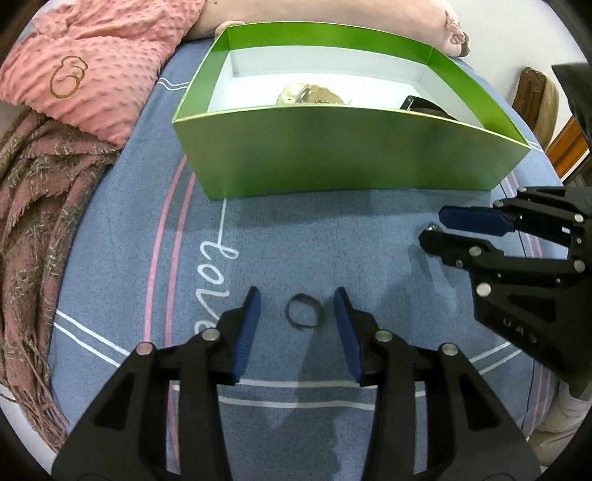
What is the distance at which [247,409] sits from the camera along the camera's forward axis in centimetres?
10.0

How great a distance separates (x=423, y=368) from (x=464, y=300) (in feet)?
0.335

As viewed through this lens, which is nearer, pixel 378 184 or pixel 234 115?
pixel 234 115

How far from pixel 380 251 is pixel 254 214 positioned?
8.8 cm

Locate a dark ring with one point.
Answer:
(304, 312)

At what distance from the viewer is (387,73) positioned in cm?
23.9

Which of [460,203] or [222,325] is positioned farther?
[460,203]

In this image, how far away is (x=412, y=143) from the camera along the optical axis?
118 mm

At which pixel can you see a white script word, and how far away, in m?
(215,274), 0.134 m

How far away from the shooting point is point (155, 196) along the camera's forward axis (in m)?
0.156

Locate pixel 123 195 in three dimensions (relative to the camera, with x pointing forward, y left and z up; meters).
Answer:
(0.156, 0.152, 0.035)

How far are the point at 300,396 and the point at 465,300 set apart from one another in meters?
0.131

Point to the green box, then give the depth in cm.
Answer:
[348,155], 12.7 cm

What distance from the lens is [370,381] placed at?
0.210 feet

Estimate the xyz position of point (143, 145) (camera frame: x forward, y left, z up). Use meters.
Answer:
(0.179, 0.155, 0.091)

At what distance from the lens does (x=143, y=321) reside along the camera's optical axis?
117 millimetres

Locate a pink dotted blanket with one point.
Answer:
(96, 70)

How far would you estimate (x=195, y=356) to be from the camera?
0.065m

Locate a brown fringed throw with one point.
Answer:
(41, 207)

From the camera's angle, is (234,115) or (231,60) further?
(231,60)

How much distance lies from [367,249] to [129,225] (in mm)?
179

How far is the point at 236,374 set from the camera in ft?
0.217
